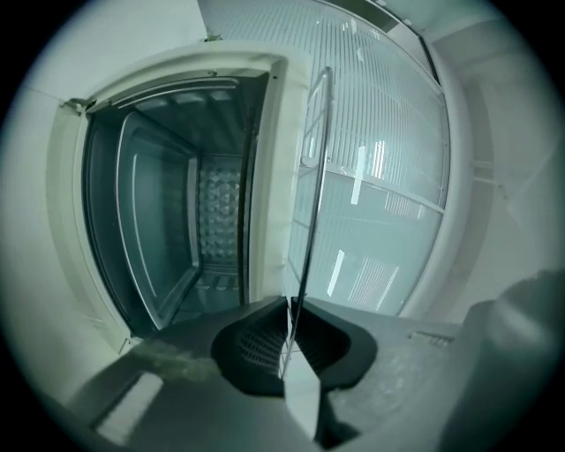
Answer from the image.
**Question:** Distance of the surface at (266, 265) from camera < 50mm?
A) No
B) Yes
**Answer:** A) No

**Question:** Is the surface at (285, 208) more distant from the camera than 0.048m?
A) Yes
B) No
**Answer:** A) Yes

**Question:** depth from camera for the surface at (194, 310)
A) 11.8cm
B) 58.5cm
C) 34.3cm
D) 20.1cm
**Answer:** D) 20.1cm

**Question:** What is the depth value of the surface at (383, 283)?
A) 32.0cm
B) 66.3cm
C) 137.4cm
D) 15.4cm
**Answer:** B) 66.3cm

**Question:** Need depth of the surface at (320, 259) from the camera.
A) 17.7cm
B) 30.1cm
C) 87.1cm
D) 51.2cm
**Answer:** D) 51.2cm

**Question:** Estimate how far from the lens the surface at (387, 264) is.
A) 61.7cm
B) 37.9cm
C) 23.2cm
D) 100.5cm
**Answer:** A) 61.7cm

